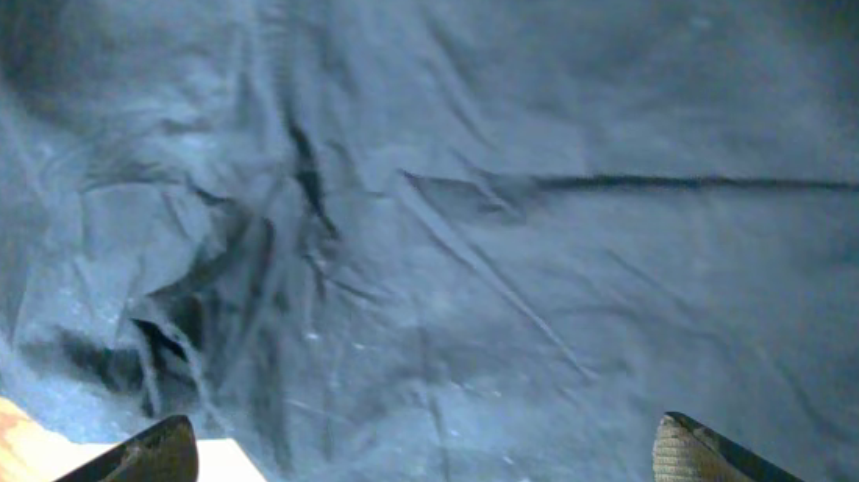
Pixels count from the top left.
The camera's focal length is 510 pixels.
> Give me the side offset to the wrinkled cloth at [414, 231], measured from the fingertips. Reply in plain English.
0.004 m to the left, roughly.
